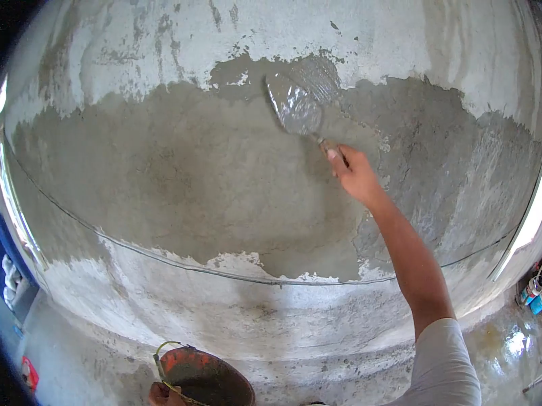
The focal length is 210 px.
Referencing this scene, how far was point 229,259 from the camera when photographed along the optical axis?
67.9 cm

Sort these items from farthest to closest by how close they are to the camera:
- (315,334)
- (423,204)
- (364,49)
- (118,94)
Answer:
(315,334) > (423,204) > (118,94) > (364,49)

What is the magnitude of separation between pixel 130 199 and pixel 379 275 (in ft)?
3.101

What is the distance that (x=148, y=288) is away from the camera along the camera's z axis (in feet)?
2.557

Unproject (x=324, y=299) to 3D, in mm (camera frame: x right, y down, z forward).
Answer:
(209, 392, 765)

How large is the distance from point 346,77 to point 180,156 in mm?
458

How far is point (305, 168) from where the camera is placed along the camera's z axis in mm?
525

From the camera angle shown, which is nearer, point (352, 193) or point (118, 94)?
point (352, 193)

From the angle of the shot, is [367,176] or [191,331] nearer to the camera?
[367,176]

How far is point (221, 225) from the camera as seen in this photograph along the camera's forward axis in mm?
612

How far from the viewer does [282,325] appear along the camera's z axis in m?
0.888

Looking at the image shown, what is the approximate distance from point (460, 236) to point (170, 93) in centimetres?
115.4

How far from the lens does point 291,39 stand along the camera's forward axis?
0.359 meters

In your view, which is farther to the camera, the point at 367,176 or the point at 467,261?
the point at 467,261

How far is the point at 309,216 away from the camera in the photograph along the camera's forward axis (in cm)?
59.1

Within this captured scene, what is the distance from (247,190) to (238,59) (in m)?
0.337

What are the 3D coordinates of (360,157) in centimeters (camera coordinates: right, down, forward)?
(17.7, -9.2, 38.2)

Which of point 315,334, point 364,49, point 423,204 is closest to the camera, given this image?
point 364,49

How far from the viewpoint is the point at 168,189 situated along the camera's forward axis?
0.560 metres

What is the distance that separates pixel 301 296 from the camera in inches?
29.86

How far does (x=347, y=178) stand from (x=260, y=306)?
2.222 ft

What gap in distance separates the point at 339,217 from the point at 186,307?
0.787m

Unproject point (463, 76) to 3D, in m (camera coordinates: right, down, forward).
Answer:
(0.554, -0.388, 0.326)
